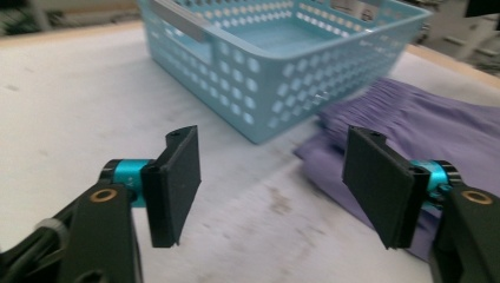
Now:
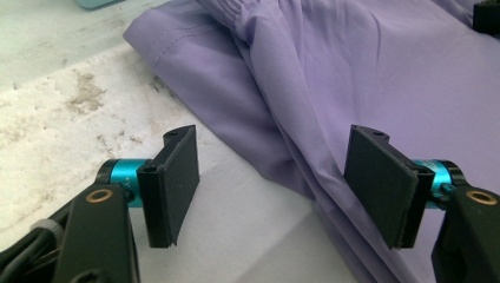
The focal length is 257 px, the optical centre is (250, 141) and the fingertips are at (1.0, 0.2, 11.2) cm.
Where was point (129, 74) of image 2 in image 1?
[298, 187]
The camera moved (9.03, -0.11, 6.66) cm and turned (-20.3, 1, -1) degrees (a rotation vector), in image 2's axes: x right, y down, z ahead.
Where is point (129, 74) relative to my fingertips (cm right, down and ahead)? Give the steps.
Same point in image 1: (298, 187)
Lens distortion: small
Without the rotation = (298, 187) rotated by (20.3, -1, 1) degrees = (293, 96)
Shift in x = 293 - 129 = 164 px
Pixels from centre = 293 - 250 = 43 px
Depth = (focal length × move right - pixels from centre × move ahead) / shift = (257 × 9.03 - 43 × 6.66) / 164 = (2320.71 - 286.38) / 164 = 2034.33 / 164 = 12.4 cm
Right of the camera = (x - centre x) × depth / focal length = (129 - 250) × 12.4 / 257 = -5.8 cm
Down from the camera = (y - centre y) × depth / focal length = (74 - 141) × 12.4 / 257 = -3.2 cm
Offset = (right, down, depth) - fingertips = (-5.8, -3.2, 12.4) - (1.0, 0.2, 11.2) = (-6.8, -3.4, 1.2) cm
Is that point where the fingertips would close? no
